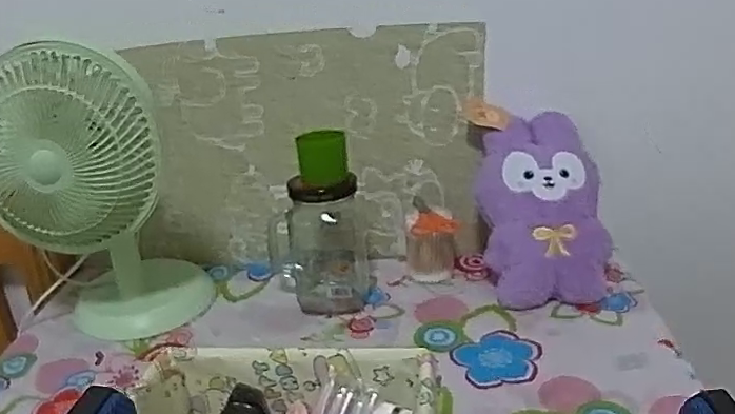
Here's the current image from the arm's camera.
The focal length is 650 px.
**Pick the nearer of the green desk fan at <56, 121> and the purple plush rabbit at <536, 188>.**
The green desk fan

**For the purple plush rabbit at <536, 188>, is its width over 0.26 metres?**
No

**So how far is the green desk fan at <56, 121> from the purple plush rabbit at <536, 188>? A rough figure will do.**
0.48 metres

